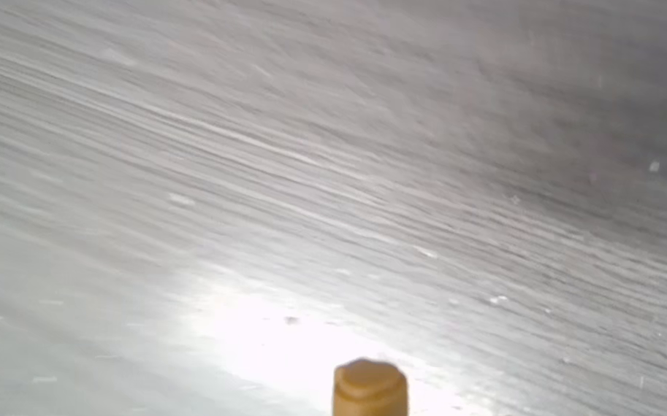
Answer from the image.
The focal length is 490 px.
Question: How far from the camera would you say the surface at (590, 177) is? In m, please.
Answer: Roughly 0.141m from the viewpoint.

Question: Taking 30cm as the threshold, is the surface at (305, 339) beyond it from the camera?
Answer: Nope

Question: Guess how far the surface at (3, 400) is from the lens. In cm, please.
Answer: It's roughly 23.5cm from the lens.

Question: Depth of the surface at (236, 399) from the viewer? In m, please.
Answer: Roughly 0.196m from the viewpoint.

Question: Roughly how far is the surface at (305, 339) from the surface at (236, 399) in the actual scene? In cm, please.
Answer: approx 3.9cm

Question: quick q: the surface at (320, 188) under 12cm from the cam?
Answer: Nope

